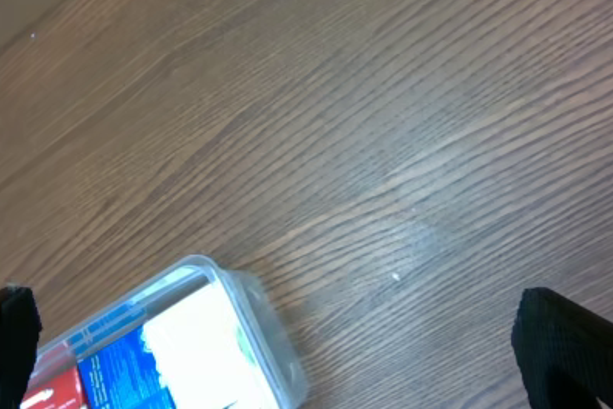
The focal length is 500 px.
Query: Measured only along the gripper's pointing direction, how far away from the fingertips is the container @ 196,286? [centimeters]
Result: About 23.9 centimeters.
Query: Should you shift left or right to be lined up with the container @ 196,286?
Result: It's left for the container @ 196,286.
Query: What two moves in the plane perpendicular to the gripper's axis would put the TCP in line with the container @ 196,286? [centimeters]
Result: The gripper should go 5.9 centimeters to the left and 20.5 centimeters down.
